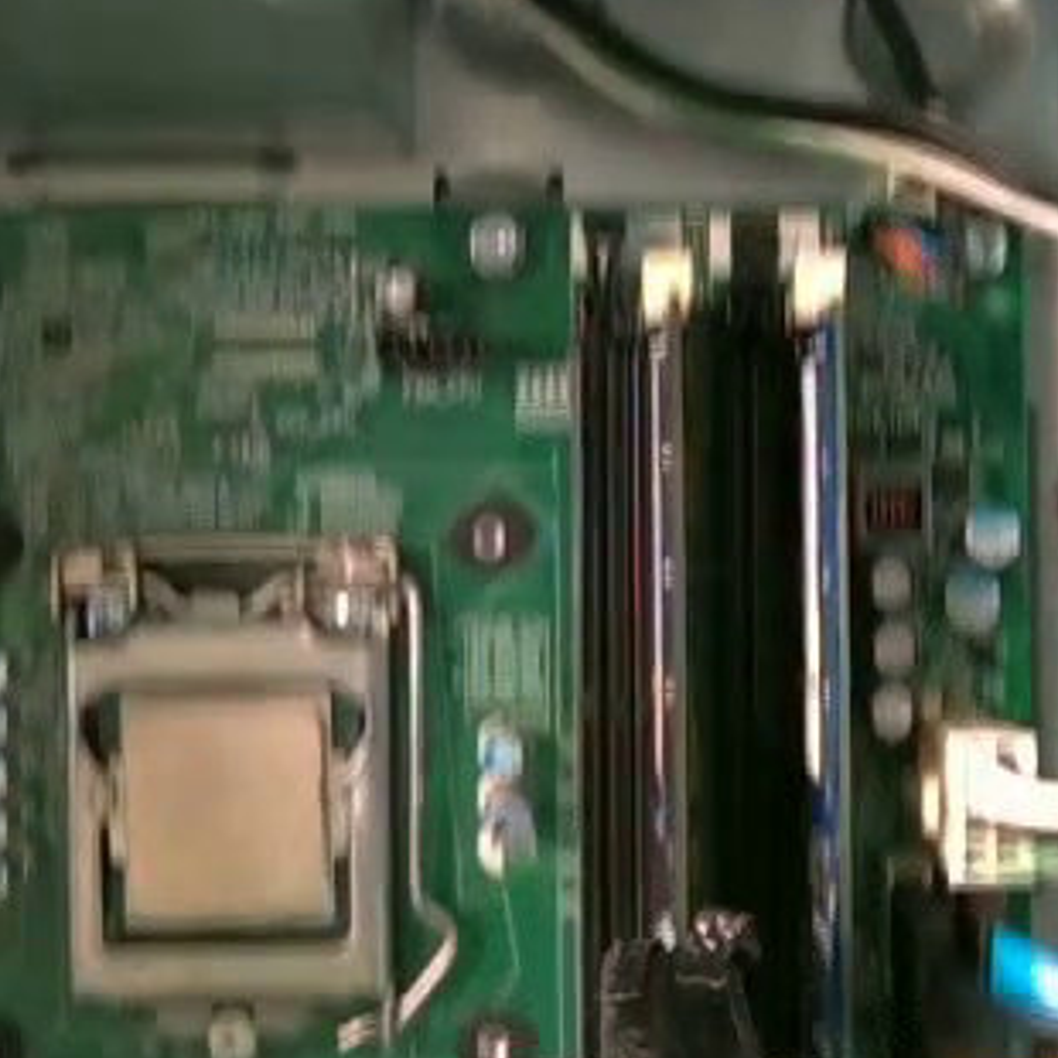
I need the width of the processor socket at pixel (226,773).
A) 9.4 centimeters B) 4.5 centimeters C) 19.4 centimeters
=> B)
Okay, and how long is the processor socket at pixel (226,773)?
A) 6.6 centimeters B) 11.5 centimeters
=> A)
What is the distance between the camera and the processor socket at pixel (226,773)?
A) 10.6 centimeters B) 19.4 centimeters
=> B)
